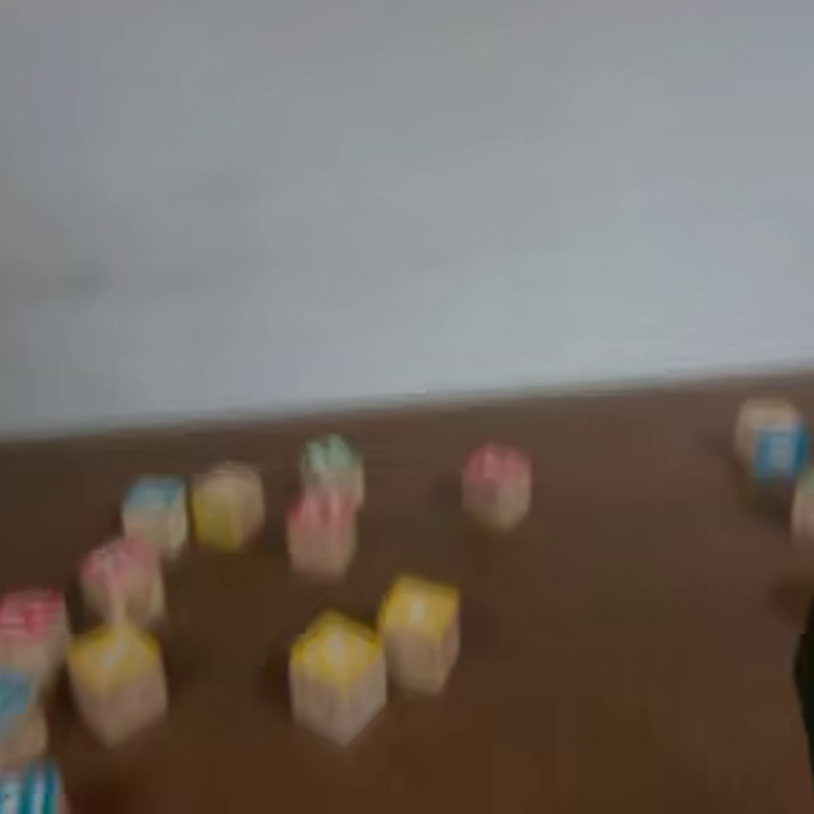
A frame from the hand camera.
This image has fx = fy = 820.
Which side of the yellow block at [422, 602], left or right, should a spoon go if it must sit between the yellow block at [422, 602] and the cube at [113, 654] in the picture? left
Suppose a robot labels objects in order along a horizontal pass, and the yellow block at [422, 602] gets a later label than the cube at [113, 654]. Did it start at the left or right? left
